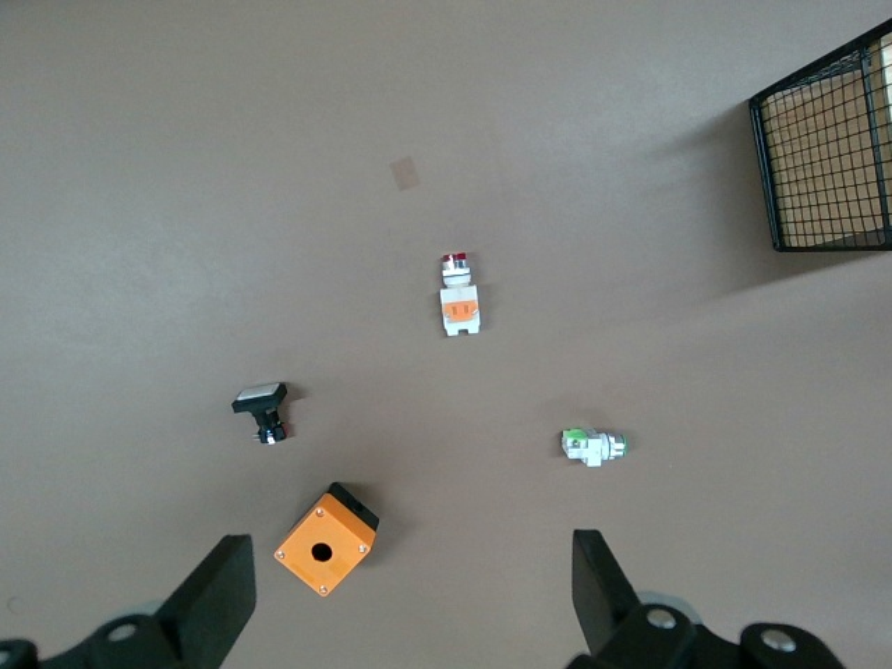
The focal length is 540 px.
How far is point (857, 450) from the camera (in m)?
0.590
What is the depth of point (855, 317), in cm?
56.5
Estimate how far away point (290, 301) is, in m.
0.577
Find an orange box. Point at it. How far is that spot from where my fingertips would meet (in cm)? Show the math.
Where the fingertips would meet: at (416, 544), depth ≈ 16.4 cm
Orange box: at (324, 540), depth ≈ 55.6 cm
Forward = object depth − fingertip depth = 55.6 − 16.4 = 39.2 cm
Right of the fingertips ≈ -12.0 cm
Down from the fingertips ≈ 14.4 cm
Distance = √(forward² + right² + down²) = √(39.2² + (-12.0)² + 14.4²) = 43.5 cm
